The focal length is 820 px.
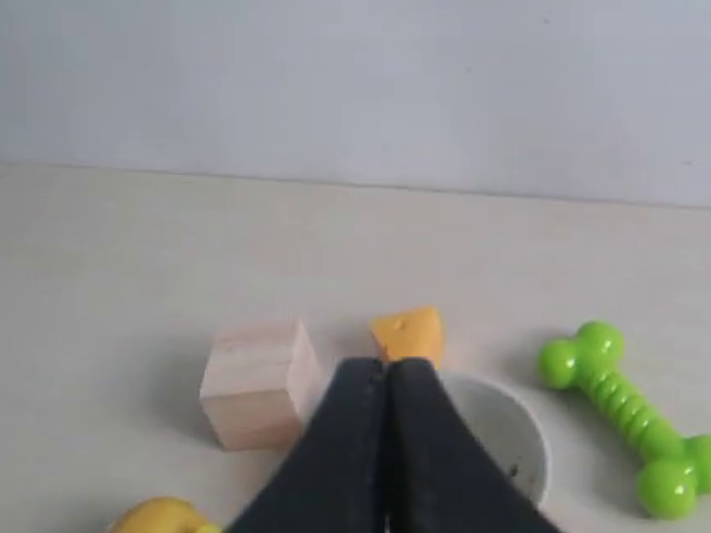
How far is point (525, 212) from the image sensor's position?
2.272ft

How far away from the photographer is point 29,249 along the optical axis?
83.5 cm

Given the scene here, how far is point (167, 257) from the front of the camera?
76.9 cm

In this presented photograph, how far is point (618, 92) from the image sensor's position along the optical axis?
0.59m

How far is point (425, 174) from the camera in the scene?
0.73 metres

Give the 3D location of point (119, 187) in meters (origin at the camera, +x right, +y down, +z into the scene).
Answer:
(-0.251, -0.085, 0.878)

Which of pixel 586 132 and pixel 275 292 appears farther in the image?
pixel 275 292

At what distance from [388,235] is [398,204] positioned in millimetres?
42

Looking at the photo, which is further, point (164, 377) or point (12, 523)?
point (164, 377)

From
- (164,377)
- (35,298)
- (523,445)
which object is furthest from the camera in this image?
(35,298)

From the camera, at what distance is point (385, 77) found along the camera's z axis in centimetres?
66.6

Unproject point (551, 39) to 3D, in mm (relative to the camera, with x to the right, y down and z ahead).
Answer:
(142, -164, 577)

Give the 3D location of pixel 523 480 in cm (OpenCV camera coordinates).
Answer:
(9.7, 12.3, 48.8)

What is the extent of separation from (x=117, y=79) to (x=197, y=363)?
0.31m

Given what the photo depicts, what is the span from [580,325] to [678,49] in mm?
204

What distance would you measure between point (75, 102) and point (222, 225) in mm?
222

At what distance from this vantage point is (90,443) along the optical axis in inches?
24.84

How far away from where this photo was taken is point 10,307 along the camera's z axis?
0.77 metres

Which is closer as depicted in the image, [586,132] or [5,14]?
[586,132]

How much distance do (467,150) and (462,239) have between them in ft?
0.25

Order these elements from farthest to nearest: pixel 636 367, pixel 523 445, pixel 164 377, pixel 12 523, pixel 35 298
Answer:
pixel 35 298 > pixel 164 377 > pixel 12 523 > pixel 636 367 > pixel 523 445

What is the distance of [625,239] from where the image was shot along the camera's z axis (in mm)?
641
